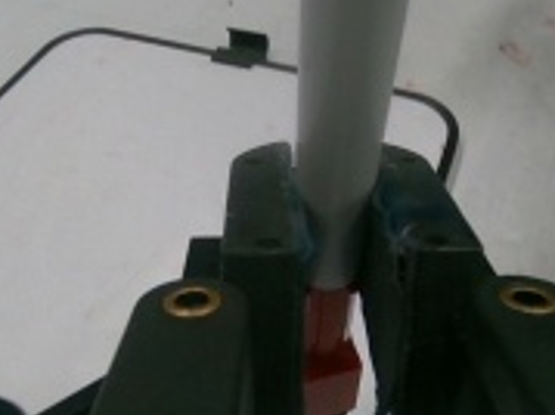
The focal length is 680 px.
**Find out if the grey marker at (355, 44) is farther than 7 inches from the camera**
no

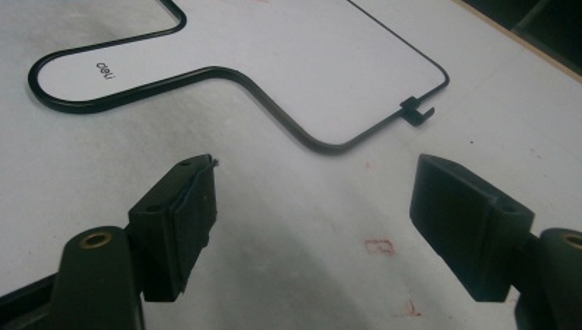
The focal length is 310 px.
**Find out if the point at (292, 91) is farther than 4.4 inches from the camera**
yes

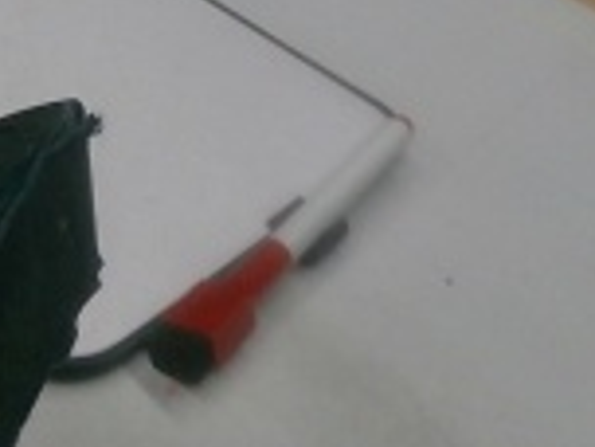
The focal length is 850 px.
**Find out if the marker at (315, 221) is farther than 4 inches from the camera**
yes

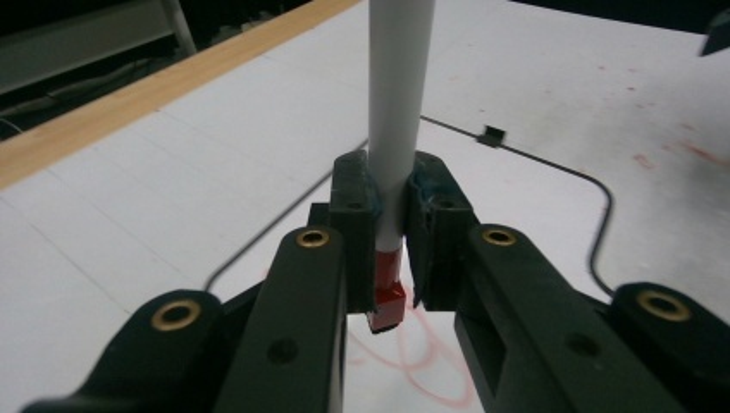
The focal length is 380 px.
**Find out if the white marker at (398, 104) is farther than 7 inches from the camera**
no

